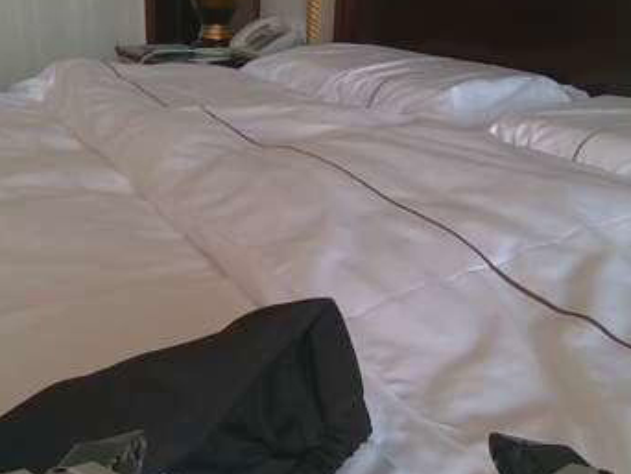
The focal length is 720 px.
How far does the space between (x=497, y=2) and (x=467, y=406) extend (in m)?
1.50

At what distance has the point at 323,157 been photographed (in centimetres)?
89.4

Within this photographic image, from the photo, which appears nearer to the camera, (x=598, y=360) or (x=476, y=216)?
(x=598, y=360)

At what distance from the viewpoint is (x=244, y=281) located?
67.1cm

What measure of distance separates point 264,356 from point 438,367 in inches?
6.66

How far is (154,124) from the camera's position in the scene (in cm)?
107.3

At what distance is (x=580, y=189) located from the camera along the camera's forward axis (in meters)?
0.77

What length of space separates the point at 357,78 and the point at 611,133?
2.308 ft

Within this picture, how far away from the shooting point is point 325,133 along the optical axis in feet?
3.33

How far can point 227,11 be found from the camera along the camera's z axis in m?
2.60

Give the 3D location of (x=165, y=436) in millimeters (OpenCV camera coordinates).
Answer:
(-78, 103, 365)

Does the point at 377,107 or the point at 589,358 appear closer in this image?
the point at 589,358

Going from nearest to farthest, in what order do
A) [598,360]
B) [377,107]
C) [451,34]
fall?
[598,360] → [377,107] → [451,34]

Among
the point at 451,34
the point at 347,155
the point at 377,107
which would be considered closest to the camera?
the point at 347,155

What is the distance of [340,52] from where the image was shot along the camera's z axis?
6.318 feet

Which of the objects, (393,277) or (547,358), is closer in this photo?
(547,358)

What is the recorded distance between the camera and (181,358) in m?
0.40

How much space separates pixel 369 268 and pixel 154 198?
0.37 m

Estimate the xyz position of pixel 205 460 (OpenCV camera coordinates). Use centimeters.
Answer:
(-6.5, 13.1, 41.6)

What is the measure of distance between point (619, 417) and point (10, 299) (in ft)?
1.66

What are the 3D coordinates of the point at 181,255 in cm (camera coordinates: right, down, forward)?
(-14.1, 2.0, 75.8)

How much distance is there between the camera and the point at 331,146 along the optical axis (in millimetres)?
937

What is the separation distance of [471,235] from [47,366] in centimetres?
39.6
